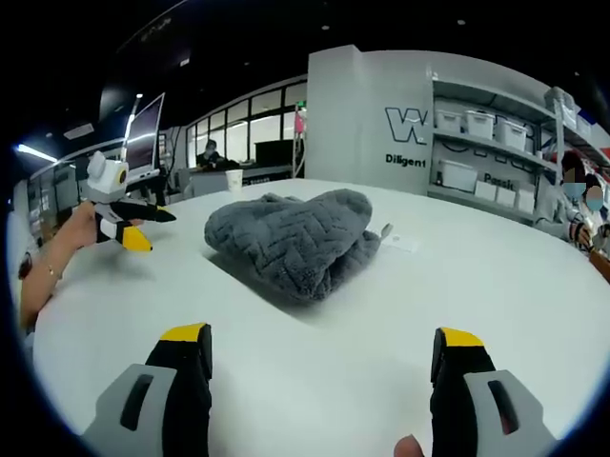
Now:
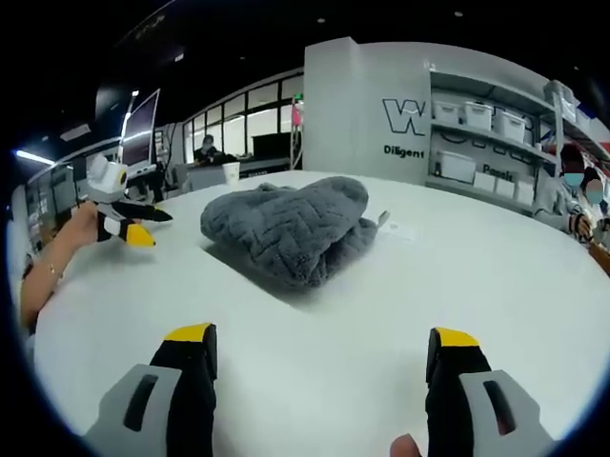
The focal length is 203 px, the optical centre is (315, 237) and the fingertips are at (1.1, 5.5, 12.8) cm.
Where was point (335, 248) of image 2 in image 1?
[340, 261]
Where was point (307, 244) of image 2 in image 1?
[313, 258]
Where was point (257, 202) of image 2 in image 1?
[262, 213]
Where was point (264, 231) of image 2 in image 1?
[270, 244]
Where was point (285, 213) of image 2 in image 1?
[291, 227]
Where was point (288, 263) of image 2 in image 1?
[294, 277]
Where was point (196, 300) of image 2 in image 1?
[198, 307]
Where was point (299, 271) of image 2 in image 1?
[305, 285]
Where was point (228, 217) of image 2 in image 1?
[233, 228]
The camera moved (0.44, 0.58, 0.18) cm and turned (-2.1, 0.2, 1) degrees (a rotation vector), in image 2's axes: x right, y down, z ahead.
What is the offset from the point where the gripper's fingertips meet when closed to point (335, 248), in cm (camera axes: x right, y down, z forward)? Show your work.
Same point in image 1: (340, 261)
Lens distortion: small
Corrected for the turn = (340, 261) rotated by (2.1, -0.2, -1) degrees = (340, 253)
Disparity in x = 340 − 335 = 5 px, too small to triangulate
Depth by eye ≈ 21.3 cm
Right of the camera = (x − centre x) × depth ÷ focal length = (335 − 315) × 21.3 ÷ 203 = 2.1 cm
Down from the camera = (y − centre y) × depth ÷ focal length = (248 − 237) × 21.3 ÷ 203 = 1.2 cm
Offset = (right, down, depth) − fingertips = (2.1, 1.2, 21.3) − (1.1, 5.5, 12.8) = (1.0, -4.3, 8.5) cm
Between the fingers? no
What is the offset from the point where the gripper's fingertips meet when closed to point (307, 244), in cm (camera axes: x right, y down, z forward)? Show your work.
Same point in image 1: (313, 258)
Lens distortion: small
Corrected for the turn = (313, 258) rotated by (2.1, -0.2, -1) degrees = (313, 251)
Disparity in y = 251 − 244 = 7 px, too small to triangulate
Depth by eye ≈ 16.2 cm
Right of the camera = (x − centre x) × depth ÷ focal length = (307 − 315) × 16.2 ÷ 203 = -0.6 cm
Down from the camera = (y − centre y) × depth ÷ focal length = (244 − 237) × 16.2 ÷ 203 = 0.6 cm
Offset = (right, down, depth) − fingertips = (-0.6, 0.6, 16.2) − (1.1, 5.5, 12.8) = (-1.7, -4.9, 3.4) cm
Between the fingers? no
